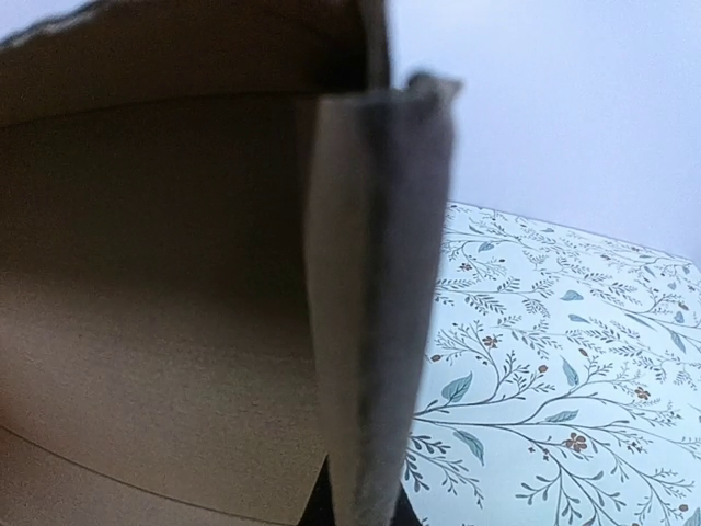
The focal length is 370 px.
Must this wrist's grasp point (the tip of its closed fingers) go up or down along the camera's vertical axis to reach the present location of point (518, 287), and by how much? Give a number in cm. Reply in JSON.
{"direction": "up", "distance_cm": 2.6}

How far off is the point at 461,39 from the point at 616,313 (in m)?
0.39

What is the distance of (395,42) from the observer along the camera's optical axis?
0.46 m

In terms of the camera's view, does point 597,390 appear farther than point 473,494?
Yes

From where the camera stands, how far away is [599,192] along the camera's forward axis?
17.83 inches

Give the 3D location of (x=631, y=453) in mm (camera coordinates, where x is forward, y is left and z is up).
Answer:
(177, -185, -127)

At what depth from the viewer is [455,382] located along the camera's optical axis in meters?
0.24

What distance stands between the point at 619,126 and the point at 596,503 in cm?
47.0

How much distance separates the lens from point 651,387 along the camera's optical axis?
22.4 centimetres

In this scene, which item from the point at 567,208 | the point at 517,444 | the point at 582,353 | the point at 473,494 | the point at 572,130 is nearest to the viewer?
the point at 473,494

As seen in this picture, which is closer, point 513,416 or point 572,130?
point 513,416

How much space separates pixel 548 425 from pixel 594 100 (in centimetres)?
42.9

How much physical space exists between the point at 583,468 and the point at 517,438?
0.05 metres

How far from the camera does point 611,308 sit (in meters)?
0.32

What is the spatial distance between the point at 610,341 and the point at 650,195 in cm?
30.4

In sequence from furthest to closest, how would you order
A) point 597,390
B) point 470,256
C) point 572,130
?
point 572,130, point 470,256, point 597,390

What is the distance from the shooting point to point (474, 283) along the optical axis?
0.35 metres

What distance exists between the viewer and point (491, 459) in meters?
0.19

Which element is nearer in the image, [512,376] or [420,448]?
[420,448]

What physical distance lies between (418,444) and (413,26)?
0.49 metres

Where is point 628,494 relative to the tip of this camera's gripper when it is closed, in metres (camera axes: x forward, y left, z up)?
(0.058, -0.166, -0.089)

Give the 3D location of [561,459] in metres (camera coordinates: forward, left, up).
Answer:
(0.181, -0.127, -0.121)

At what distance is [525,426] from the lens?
20.5 cm

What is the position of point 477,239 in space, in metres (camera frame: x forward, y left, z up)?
(0.434, -0.151, 0.026)

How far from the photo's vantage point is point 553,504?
0.16m

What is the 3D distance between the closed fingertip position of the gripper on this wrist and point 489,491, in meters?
0.13
